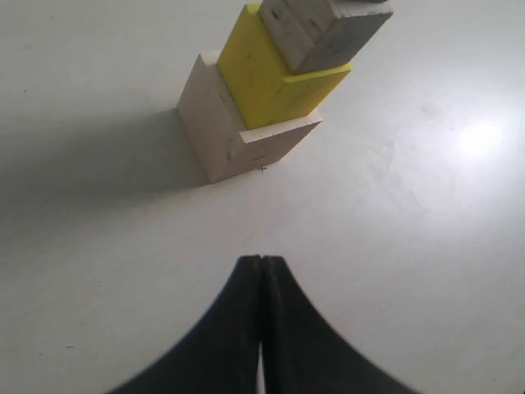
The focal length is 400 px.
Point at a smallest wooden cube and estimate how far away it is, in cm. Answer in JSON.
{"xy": [230, 149], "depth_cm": 30.9}
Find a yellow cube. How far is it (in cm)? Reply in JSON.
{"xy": [271, 94], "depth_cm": 26.4}
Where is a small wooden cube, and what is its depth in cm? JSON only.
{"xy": [317, 34], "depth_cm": 22.6}
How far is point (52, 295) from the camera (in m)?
0.28
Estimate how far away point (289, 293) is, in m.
0.09
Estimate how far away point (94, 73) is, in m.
0.35
